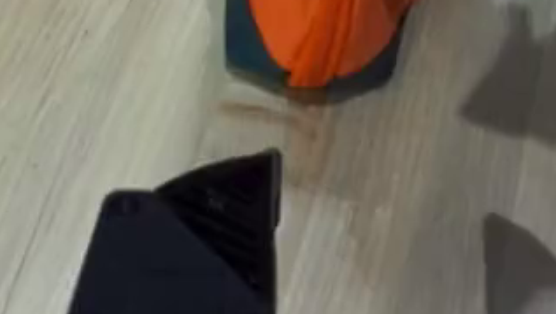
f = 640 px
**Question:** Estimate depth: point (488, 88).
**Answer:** 30.1 centimetres

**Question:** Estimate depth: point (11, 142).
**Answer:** 28.2 centimetres

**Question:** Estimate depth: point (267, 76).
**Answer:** 29.4 centimetres

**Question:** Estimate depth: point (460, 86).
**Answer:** 30.0 centimetres

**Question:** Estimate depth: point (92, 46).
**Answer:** 29.8 centimetres

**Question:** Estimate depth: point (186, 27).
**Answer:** 30.3 centimetres

